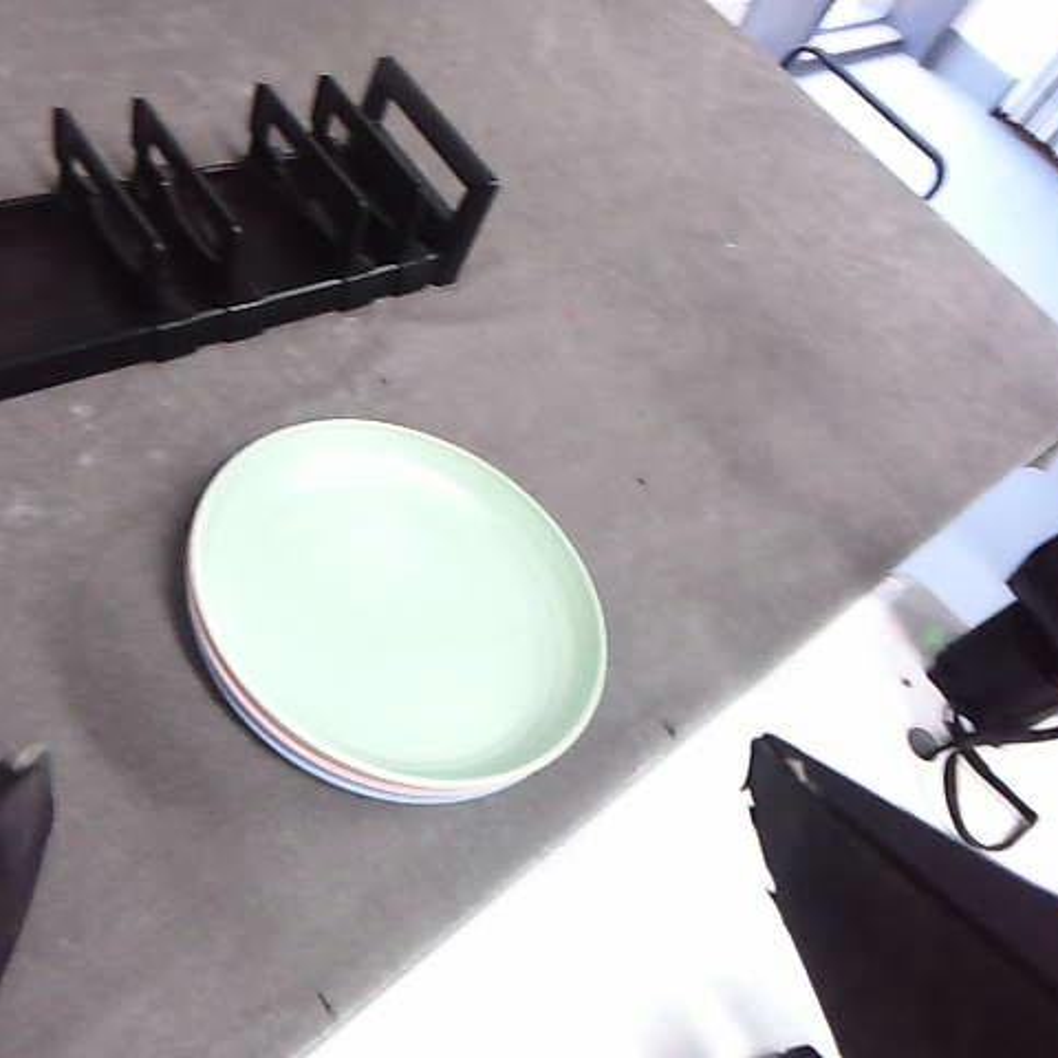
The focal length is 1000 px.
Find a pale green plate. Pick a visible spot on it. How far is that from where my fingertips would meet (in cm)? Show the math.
Where the fingertips would meet: at (410, 770), depth ≈ 12.3 cm
Pale green plate: at (393, 596), depth ≈ 49.1 cm
Ahead = object depth - fingertip depth = 49.1 - 12.3 = 36.8 cm
Right of the fingertips ≈ -0.6 cm
Down from the fingertips ≈ 0.3 cm
Distance = √(ahead² + right² + down²) = √(36.8² + (-0.6)² + 0.3²) = 36.8 cm
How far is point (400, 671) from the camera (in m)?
0.47
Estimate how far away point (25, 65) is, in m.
0.63
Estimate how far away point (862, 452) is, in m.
0.69
